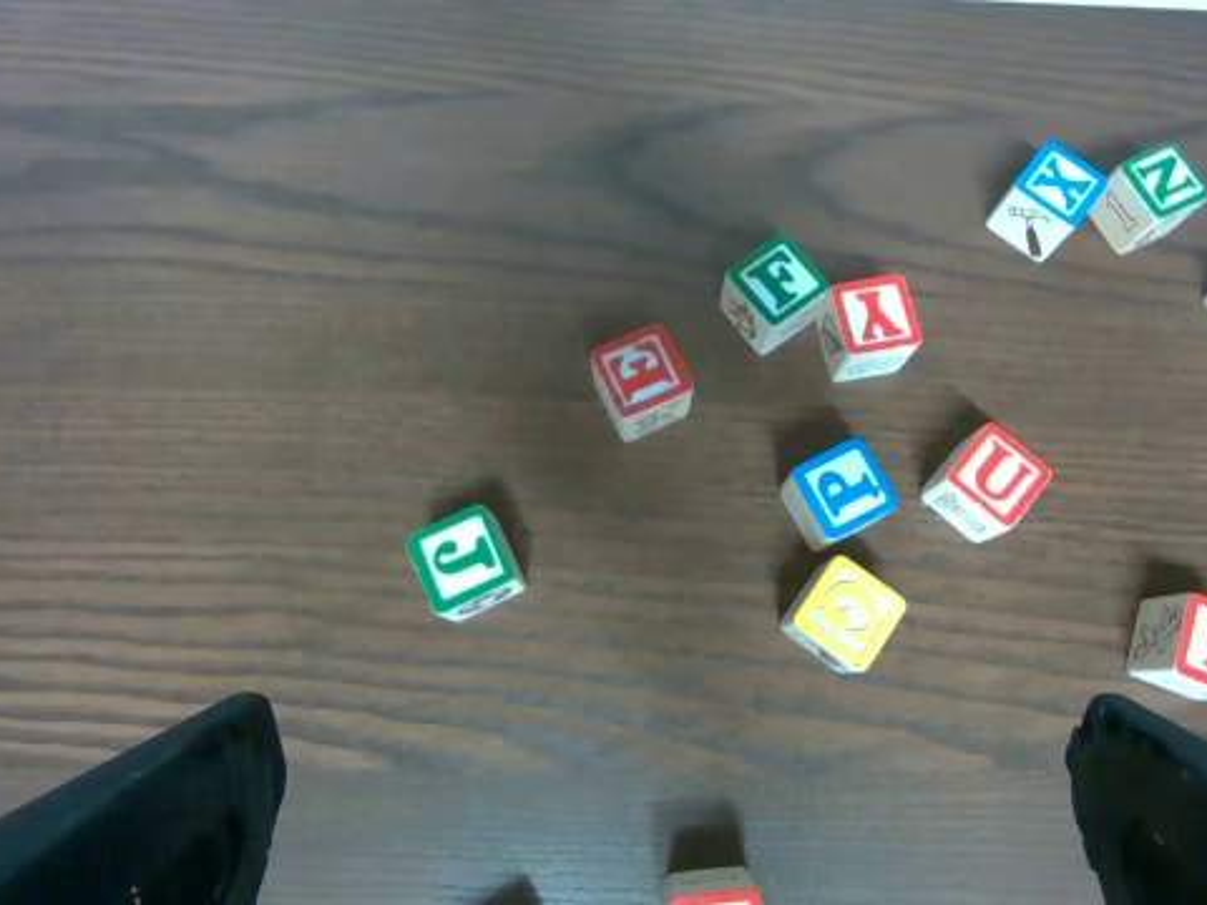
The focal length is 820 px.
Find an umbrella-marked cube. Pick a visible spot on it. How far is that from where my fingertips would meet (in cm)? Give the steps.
Where the fingertips would meet: pixel (661, 742), depth ≈ 9.5 cm
Umbrella-marked cube: pixel (458, 551), depth ≈ 28.2 cm
Ahead = object depth - fingertip depth = 28.2 - 9.5 = 18.7 cm
Right of the fingertips ≈ -7.2 cm
Down from the fingertips ≈ 0.0 cm
Distance = sqrt(ahead^2 + right^2 + down^2) = sqrt(18.7^2 + (-7.2)^2 + 0.0^2) = 20.0 cm
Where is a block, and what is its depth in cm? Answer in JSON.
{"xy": [1198, 654], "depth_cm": 28.4}
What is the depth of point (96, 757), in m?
0.286
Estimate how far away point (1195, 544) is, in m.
0.326
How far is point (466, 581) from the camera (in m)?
0.279
